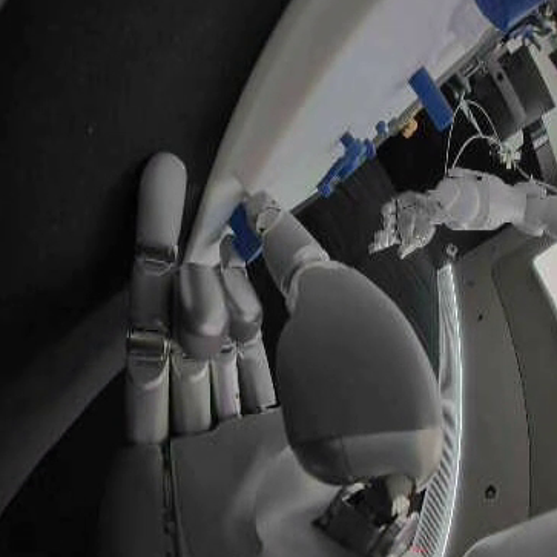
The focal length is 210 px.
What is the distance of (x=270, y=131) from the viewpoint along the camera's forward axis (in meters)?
0.063

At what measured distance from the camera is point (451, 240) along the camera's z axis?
217.9cm

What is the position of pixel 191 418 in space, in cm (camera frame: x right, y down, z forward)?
(-3.8, 4.9, 7.8)

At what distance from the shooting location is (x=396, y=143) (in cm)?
228.6

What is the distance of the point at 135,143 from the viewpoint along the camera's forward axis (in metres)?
0.042

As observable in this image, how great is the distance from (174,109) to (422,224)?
452 millimetres

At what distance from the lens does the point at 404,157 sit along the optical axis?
2304 millimetres

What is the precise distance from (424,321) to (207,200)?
230.1 centimetres

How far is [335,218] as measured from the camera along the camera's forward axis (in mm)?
1319

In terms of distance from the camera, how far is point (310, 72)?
0.047 metres

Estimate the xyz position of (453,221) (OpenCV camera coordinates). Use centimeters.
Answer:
(35.0, -9.6, 32.7)

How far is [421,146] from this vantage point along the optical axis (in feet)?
7.049

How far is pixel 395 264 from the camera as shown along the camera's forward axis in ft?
5.487

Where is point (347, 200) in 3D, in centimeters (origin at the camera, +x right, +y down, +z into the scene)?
(52.9, -48.5, 151.6)
